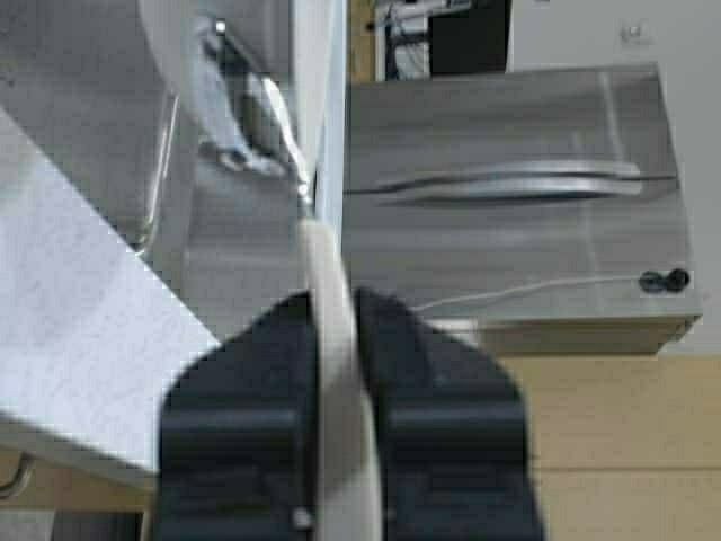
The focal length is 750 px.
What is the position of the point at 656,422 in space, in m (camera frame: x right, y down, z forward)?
(0.857, 0.381, 2.191)

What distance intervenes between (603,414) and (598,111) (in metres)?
0.908

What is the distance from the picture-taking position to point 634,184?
2.140 meters

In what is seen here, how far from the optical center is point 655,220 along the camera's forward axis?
2.092 m

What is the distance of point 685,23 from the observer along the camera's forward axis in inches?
128.15

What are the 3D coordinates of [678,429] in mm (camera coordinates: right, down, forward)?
(915, 401, 2172)

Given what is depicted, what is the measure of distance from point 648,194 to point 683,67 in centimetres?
135.8

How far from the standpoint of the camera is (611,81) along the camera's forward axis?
2.310m

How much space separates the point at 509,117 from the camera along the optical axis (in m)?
2.272

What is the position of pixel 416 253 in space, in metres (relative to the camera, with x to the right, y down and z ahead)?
(0.150, -0.109, 2.100)

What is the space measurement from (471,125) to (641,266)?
0.652 m

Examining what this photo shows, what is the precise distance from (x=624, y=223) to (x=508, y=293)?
39.5cm

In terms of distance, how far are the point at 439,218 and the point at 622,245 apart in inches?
19.98

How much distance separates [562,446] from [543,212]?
681 mm

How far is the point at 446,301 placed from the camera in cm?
203.2

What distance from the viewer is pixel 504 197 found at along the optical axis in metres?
2.159

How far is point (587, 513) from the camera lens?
2.094 m

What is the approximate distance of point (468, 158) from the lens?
2.214 meters
